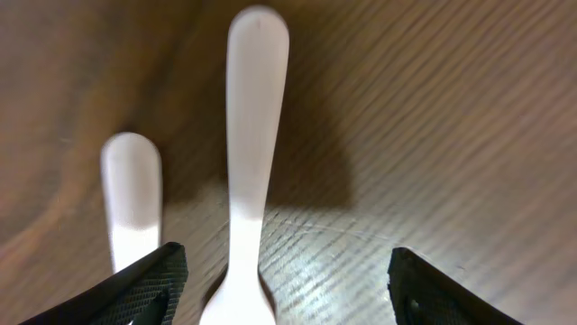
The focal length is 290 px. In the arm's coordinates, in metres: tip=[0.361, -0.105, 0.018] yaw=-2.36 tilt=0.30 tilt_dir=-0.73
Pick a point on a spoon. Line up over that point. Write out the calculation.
Spoon: at (129, 156)
Going straight down, the gripper lands at: (287, 235)
Error right in the image: about -0.065 m
Error up in the image: about 0.034 m
Image right, in the arm's axes = (cos(yaw), sin(yaw)) = (cos(-2.36), sin(-2.36)) = (-0.710, -0.704)
Image up, in the arm's axes = (-sin(yaw), cos(yaw)) = (0.704, -0.710)
Move = error right * image right + error up * image up = -0.065 * (-0.710, -0.704) + 0.034 * (0.704, -0.710) = (0.070, 0.022) m
Goal = tip + move = (0.361, -0.105) + (0.070, 0.022) = (0.431, -0.083) m
Distance to move = sqrt(0.070^2 + 0.022^2) = 0.073 m
Lined up before the move (within 0.02 m)? 0.073 >= 0.02, so no
